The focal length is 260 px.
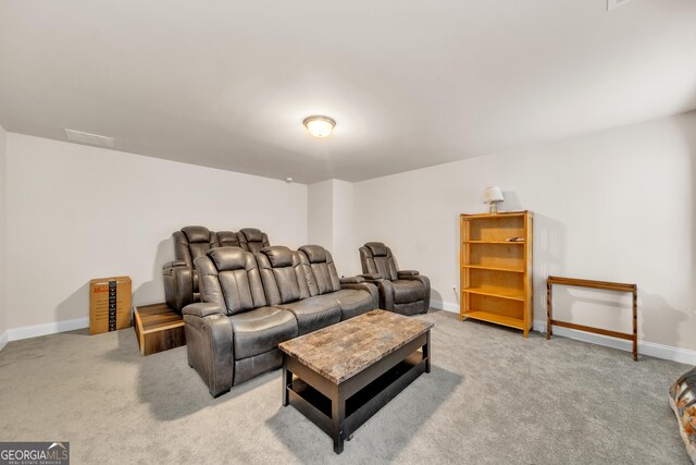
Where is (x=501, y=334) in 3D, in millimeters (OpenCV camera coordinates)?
(1938, 1288, 3318)

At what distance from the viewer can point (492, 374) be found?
2.38m

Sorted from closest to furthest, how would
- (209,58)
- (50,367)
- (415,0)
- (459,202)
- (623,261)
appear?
(415,0) < (209,58) < (50,367) < (623,261) < (459,202)

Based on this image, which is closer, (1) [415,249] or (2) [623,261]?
(2) [623,261]

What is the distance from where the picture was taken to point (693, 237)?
258 centimetres

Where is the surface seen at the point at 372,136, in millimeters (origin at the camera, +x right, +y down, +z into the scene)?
(297, -1164, 3203)

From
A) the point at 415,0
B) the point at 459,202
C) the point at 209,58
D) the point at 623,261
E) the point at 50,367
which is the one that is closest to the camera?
the point at 415,0

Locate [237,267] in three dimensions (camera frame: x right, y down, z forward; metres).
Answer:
(-1.18, 0.37, 2.82)

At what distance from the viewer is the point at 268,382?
226cm

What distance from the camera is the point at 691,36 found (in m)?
1.59

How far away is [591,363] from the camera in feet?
8.48

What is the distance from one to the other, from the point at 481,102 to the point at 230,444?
3220 millimetres

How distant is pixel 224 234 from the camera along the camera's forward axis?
4402mm

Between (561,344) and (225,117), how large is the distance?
4.45 m

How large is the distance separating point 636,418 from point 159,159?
5.94 metres

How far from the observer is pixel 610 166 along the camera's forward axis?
9.86ft

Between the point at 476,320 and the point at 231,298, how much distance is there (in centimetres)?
335

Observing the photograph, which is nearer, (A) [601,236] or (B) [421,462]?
(B) [421,462]

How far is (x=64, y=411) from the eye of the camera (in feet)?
6.08

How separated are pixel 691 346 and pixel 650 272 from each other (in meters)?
0.75

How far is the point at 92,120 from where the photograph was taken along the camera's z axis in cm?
274

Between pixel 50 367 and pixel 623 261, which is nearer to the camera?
pixel 50 367

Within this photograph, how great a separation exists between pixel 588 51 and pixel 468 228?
2.60 m
